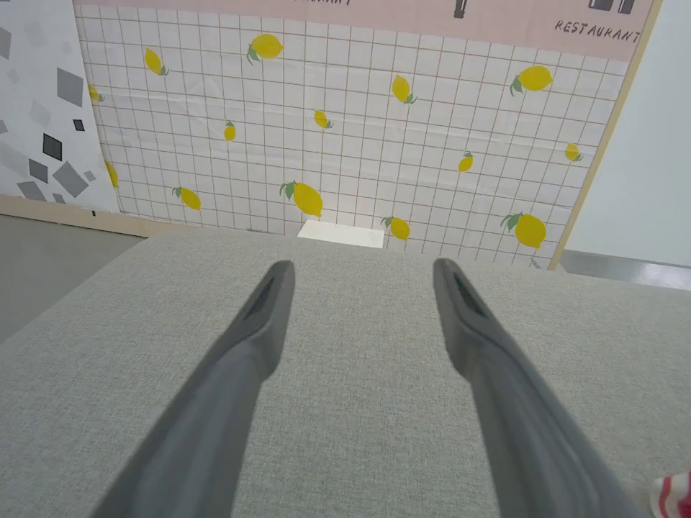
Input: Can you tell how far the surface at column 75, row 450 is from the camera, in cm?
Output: roughly 20.8 centimeters
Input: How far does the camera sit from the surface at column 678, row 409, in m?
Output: roughly 0.251 meters
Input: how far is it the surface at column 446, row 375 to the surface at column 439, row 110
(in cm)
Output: roughly 70.7 centimeters
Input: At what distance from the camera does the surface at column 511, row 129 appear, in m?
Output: roughly 0.806 meters
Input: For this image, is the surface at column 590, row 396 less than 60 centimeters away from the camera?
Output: yes
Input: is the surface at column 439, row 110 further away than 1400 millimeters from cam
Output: no
